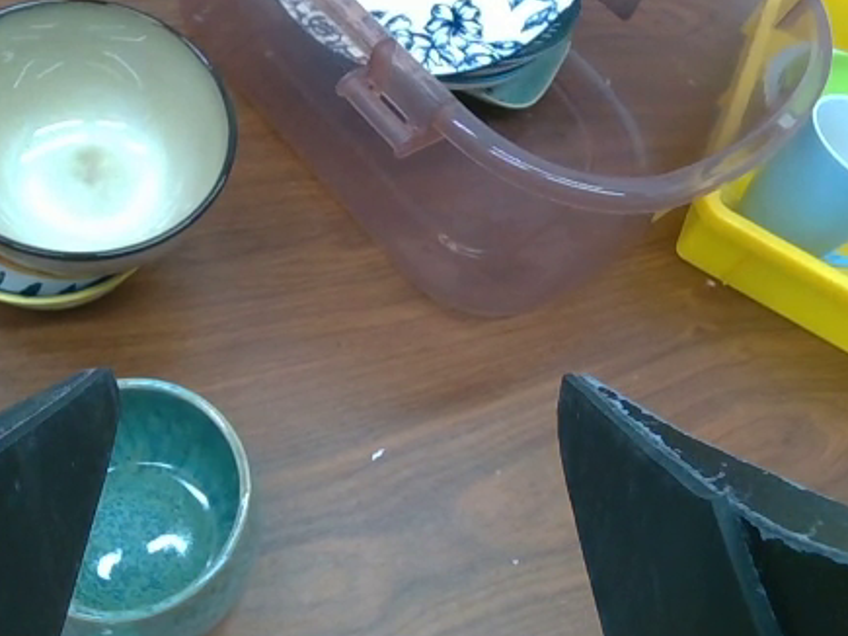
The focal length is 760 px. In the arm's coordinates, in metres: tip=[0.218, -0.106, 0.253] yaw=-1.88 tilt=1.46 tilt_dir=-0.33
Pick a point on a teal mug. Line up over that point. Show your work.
Teal mug: at (172, 543)
Going straight down, the gripper lands at: (248, 623)
Offset right in the image ≈ -0.038 m
Offset up in the image ≈ 0.031 m
Image right, in the arm's axes = (cos(yaw), sin(yaw)) = (cos(-1.88), sin(-1.88)) = (-0.304, -0.953)
Image up, in the arm's axes = (-sin(yaw), cos(yaw)) = (0.953, -0.304)
Move = offset right × image right + offset up × image up = -0.038 × (-0.304, -0.953) + 0.031 × (0.953, -0.304) = (0.041, 0.027) m
Target = tip + move = (0.218, -0.106) + (0.041, 0.027) = (0.259, -0.079) m
Distance to move = √(0.041² + 0.027²) = 0.049 m
Lined up before the move (within 0.02 m)? 0.049 ≥ 0.02, so no
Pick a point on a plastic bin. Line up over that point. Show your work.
Plastic bin: at (496, 209)
Going straight down, the gripper lands at: (248, 623)
Offset right in the image ≈ 0.095 m
Offset up in the image ≈ 0.169 m
Image right, in the arm's axes = (cos(yaw), sin(yaw)) = (cos(-1.88), sin(-1.88)) = (-0.304, -0.953)
Image up, in the arm's axes = (-sin(yaw), cos(yaw)) = (0.953, -0.304)
Move = offset right × image right + offset up × image up = 0.095 × (-0.304, -0.953) + 0.169 × (0.953, -0.304) = (0.132, -0.142) m
Target = tip + move = (0.218, -0.106) + (0.132, -0.142) = (0.350, -0.248) m
Distance to move = √(0.132² + (-0.142)²) = 0.194 m
Lined up before the move (within 0.02 m)? 0.194 ≥ 0.02, so no
